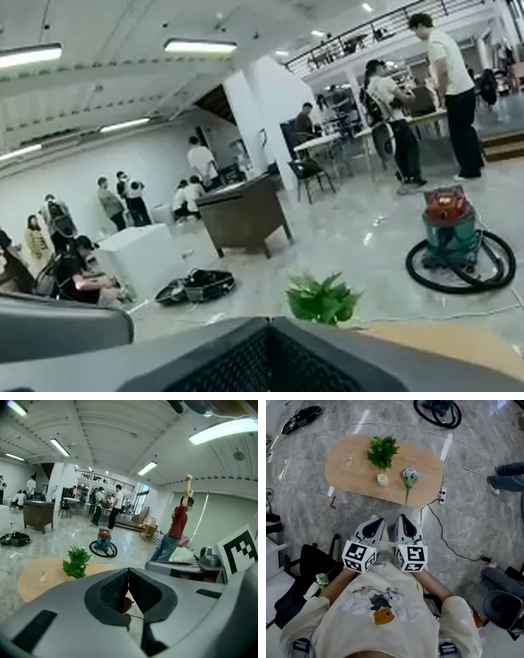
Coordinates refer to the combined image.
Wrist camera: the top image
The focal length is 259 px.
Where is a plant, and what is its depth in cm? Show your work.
Pixel: (320, 298)
Edges: (287, 298), (358, 298)
Size in pixels = 358 - 287 = 71 px
True size ~ 16.1 cm
Distance from the camera = focal length * true size / size in pixels = 259 * 16.1 / 71 = 58.7 cm
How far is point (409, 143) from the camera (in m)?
2.837
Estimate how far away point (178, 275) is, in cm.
300.6
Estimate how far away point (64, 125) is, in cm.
403.4
